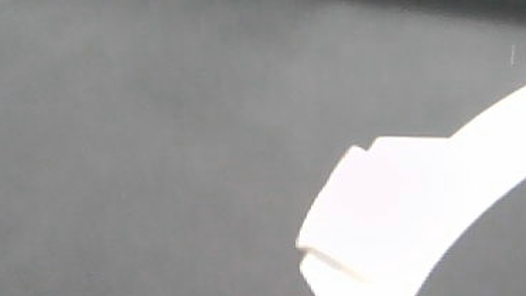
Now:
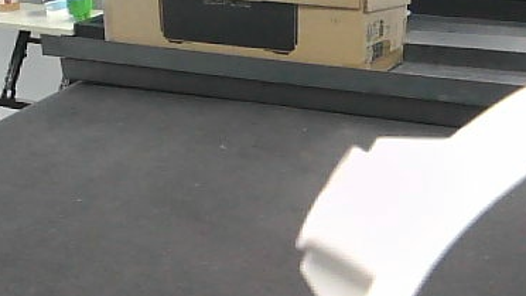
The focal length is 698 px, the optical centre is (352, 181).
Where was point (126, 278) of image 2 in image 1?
[102, 171]
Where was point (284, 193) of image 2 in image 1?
[272, 80]
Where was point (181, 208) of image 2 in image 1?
[160, 96]
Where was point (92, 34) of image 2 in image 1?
out of view
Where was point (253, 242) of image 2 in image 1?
[239, 134]
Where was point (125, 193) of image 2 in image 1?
[98, 78]
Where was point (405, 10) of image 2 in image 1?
out of view
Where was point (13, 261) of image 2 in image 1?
out of view
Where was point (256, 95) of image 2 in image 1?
out of view
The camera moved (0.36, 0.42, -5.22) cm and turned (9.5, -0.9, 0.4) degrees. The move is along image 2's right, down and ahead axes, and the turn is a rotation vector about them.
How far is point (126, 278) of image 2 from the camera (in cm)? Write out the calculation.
In image 1: (102, 171)
Lens distortion: small
Corrected for the turn = (102, 171) rotated by (-9.5, 0.9, -0.4) degrees = (112, 289)
Shift in x = 112 - 126 = -14 px
Pixels from centre = 112 - 352 = -240 px
Depth = (focal length · move right - pixels from centre · move ahead) / shift = (698 · 0.36 - (-240) · (-5.22)) / (-14) = (251.28 - 1252.8) / (-14) = -1001.52 / (-14) = 71.5 cm
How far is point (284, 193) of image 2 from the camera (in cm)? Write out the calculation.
In image 1: (272, 80)
Lens distortion: small
Corrected for the turn = (272, 80) rotated by (-9.5, 0.9, -0.4) degrees = (284, 197)
Shift in y = 197 - 193 = 4 px, too small to triangulate
Depth by eye ≈ 86.6 cm
